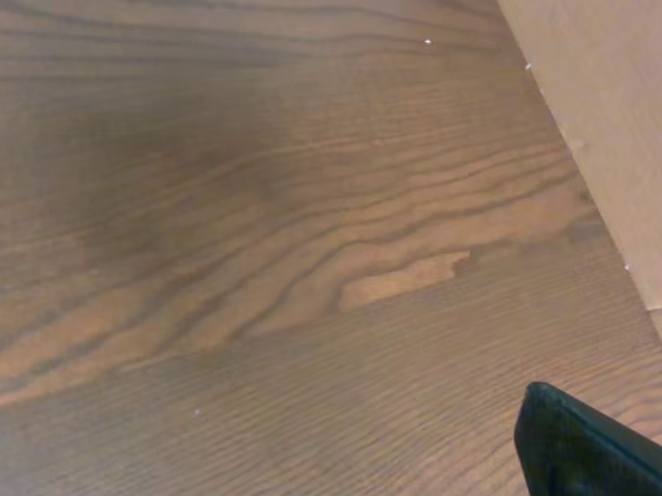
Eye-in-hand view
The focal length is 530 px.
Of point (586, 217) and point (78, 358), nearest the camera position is point (78, 358).
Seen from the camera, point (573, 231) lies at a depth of nineteen inches.
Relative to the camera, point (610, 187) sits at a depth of twenty inches.
